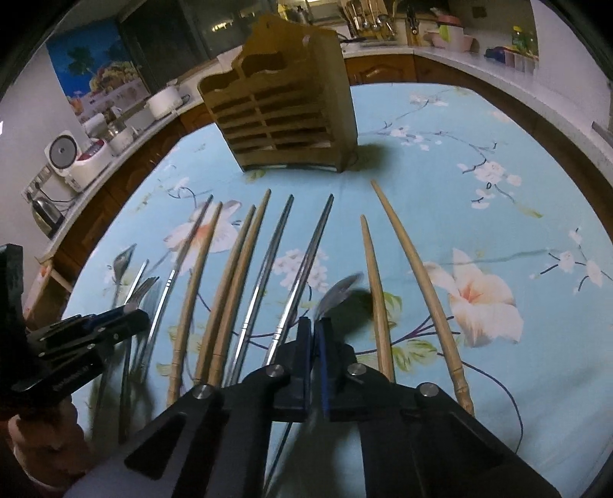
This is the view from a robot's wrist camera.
Depth-wise, of pixel column 446, row 140 and the spoon at column 339, row 293, the nearer is the spoon at column 339, row 293.
The spoon at column 339, row 293 and pixel column 409, row 302 are four centimetres apart.
Comparing how far pixel column 359, row 100 and pixel column 169, row 354 are from the camera, the nearer is pixel column 169, row 354.
Depth-wise, pixel column 214, row 311 exceeds pixel column 409, row 302 by three centimetres.
From where the picture was taken, pixel column 237, row 244 is about nineteen centimetres away.
The camera sees pixel column 481, row 211 at a depth of fifteen centimetres.
